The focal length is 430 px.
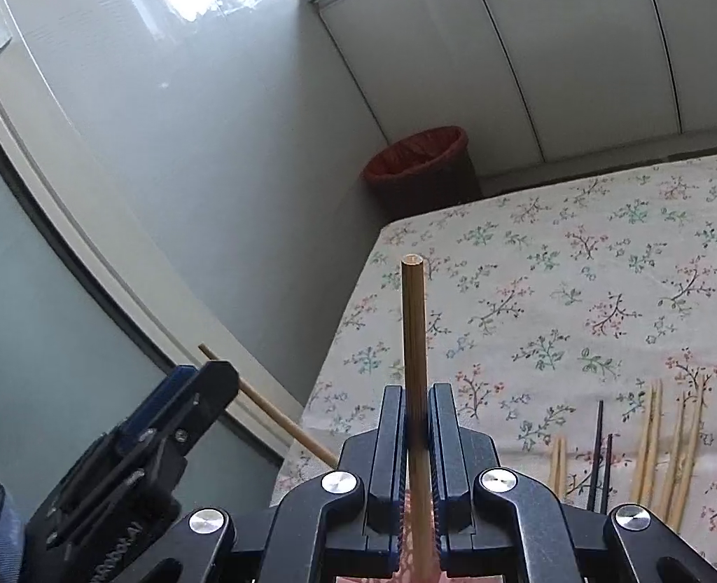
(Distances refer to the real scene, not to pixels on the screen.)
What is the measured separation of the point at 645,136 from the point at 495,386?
3.039ft

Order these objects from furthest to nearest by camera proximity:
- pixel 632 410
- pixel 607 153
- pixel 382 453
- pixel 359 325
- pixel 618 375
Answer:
pixel 607 153 > pixel 359 325 > pixel 618 375 > pixel 632 410 > pixel 382 453

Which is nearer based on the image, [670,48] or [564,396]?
[564,396]

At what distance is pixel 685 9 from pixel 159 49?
1.088m

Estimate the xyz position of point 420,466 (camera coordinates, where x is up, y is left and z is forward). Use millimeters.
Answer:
(-47, -16, 109)

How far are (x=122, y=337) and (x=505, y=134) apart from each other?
0.999m

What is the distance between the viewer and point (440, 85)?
99.6 cm

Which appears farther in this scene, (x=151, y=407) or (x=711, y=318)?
(x=711, y=318)

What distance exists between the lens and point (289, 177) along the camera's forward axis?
0.798 meters

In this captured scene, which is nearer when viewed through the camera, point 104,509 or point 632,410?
point 104,509

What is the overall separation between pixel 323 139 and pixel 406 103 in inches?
11.69

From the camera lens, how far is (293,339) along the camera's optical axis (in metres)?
0.733

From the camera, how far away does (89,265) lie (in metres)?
0.339

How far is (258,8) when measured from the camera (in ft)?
2.484

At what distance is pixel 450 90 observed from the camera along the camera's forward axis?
995 mm

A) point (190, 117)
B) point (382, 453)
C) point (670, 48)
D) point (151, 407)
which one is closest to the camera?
point (382, 453)

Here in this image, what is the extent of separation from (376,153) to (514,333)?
2.653 ft

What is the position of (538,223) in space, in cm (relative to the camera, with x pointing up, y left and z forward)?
(8.5, -22.3, 50.3)

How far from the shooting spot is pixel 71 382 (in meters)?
0.319

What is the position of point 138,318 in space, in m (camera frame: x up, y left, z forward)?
(-0.026, 0.212, 0.377)

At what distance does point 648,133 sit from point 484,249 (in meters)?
0.758

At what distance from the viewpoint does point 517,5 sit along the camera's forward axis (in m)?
0.783

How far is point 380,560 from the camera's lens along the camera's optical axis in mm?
63
